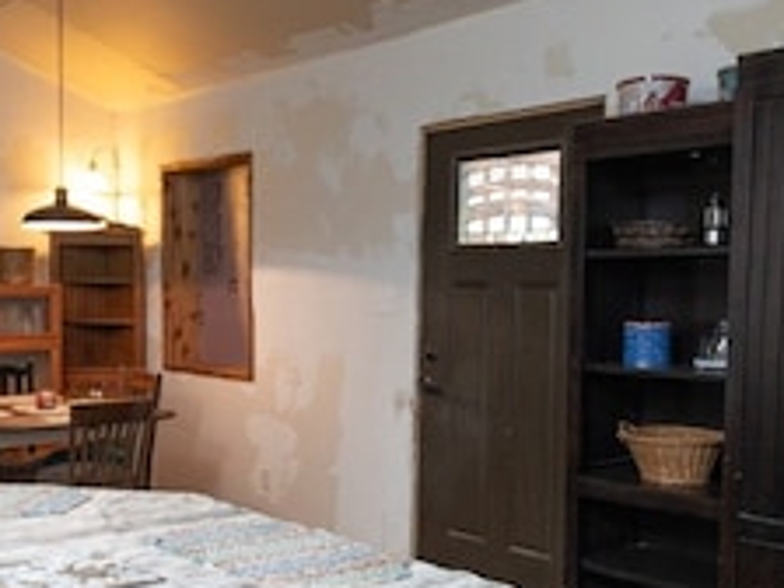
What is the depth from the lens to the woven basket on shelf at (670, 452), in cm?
309.6
